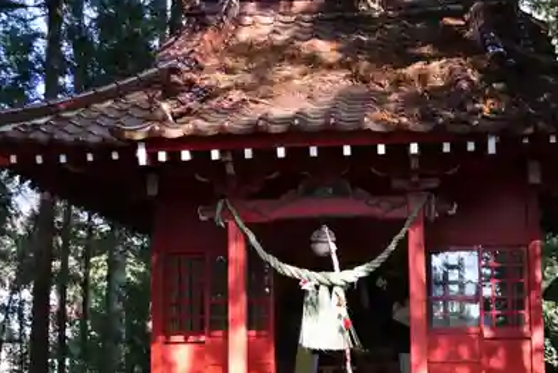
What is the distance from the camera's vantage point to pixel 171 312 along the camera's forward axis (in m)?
8.71

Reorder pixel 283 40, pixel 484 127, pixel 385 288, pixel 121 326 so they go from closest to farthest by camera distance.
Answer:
pixel 484 127
pixel 283 40
pixel 385 288
pixel 121 326

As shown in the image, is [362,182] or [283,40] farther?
[283,40]

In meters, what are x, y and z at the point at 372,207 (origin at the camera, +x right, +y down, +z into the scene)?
(0.86, 0.19, 7.38)

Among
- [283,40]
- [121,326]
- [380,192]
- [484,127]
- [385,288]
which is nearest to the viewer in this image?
[484,127]

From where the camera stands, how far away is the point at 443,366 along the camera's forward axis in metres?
7.95

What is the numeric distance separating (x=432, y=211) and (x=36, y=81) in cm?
1223

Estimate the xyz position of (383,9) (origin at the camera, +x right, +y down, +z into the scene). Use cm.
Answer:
(134, -226, 1035)

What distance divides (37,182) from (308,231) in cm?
300

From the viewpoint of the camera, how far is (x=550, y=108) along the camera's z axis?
690 cm

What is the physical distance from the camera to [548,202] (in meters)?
9.72

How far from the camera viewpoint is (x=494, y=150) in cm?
680

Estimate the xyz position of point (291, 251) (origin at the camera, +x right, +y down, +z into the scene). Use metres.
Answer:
(0.15, 0.77, 9.54)

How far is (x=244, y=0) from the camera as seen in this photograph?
1057 centimetres

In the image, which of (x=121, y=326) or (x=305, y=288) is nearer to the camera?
(x=305, y=288)

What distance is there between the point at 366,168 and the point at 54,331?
64.1 ft

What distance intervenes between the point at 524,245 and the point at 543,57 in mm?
1930

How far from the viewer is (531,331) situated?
785 centimetres

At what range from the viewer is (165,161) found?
7.44 meters

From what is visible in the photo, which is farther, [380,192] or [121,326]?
[121,326]

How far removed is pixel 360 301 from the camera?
11.7m

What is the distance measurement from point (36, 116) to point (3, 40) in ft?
33.6

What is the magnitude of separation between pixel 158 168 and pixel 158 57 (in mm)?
2060
